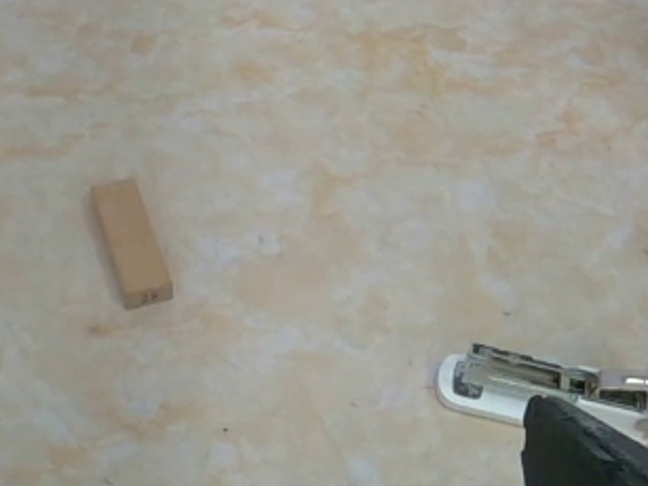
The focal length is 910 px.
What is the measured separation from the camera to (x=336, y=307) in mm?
481

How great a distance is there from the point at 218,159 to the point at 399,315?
0.14 metres

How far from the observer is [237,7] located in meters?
0.63

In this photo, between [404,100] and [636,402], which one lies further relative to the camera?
[404,100]

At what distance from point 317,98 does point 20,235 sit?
0.673ft

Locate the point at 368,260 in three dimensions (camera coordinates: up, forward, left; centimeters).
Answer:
(-1.0, 50.3, -2.3)

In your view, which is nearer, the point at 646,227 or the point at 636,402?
the point at 636,402

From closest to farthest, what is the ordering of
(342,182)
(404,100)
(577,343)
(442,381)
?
(442,381)
(577,343)
(342,182)
(404,100)

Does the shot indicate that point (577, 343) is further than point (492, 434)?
Yes

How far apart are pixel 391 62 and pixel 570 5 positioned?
5.97 inches

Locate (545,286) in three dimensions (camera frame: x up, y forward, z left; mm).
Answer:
(-24, 506, -120)

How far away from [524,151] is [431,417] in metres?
0.20

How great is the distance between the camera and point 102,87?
1.852 feet

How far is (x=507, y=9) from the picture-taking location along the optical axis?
66.0 cm

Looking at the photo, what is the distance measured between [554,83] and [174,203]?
268 millimetres

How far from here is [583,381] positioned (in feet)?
1.44

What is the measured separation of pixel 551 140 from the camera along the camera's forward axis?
1.905ft

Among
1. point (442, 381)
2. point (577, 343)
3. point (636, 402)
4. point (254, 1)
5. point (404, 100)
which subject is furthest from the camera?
point (254, 1)

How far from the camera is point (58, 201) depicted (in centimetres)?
50.3

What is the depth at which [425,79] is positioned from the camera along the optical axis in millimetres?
604

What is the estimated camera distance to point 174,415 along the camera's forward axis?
1.409 ft

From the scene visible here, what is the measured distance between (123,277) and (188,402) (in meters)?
0.07

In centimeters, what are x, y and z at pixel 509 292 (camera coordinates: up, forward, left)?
(-2.8, 50.2, -10.0)
